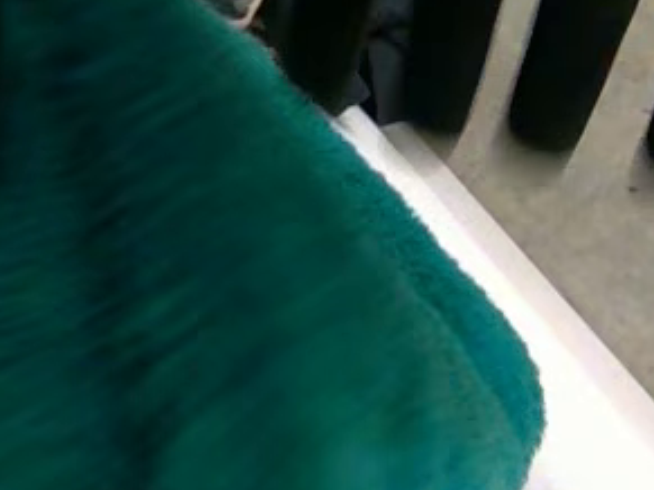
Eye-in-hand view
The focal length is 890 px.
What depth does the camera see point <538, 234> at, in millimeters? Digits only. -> 759
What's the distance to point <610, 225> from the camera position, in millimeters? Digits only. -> 722
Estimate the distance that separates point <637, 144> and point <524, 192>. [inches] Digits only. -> 4
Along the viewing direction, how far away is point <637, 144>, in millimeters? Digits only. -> 729
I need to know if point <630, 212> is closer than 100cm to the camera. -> yep
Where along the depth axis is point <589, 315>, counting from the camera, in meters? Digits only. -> 0.71
